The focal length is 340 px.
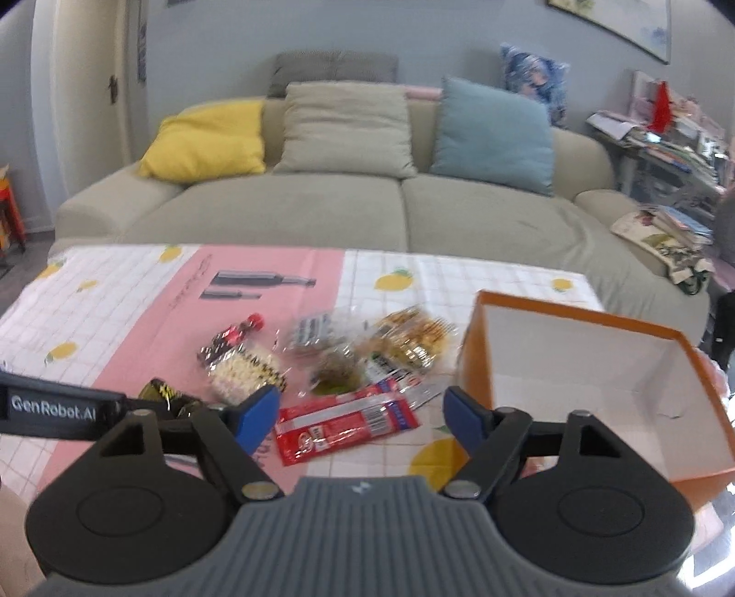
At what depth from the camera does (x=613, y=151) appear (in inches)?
45.50

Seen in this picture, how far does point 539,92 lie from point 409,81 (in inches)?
21.91

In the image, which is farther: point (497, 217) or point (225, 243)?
point (497, 217)

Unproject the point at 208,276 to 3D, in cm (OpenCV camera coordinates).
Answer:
(-26.1, -5.7, 54.7)

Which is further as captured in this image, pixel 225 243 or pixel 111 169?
pixel 111 169

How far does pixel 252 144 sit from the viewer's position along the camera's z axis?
3.397ft

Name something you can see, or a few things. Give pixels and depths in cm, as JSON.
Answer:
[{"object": "red packet", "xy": [344, 425], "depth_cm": 32.1}]

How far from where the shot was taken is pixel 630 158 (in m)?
1.107

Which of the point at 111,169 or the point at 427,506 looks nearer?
the point at 427,506

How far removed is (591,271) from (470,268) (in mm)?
357

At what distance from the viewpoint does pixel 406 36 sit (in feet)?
3.582

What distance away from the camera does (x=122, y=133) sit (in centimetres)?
217.7

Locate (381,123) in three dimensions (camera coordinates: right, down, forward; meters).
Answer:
(0.067, -0.625, 1.036)

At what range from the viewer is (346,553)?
41 mm

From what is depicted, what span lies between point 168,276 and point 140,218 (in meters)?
0.437

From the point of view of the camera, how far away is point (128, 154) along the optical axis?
2.306 meters

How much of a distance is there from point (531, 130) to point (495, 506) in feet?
4.346

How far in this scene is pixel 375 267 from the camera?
596 millimetres
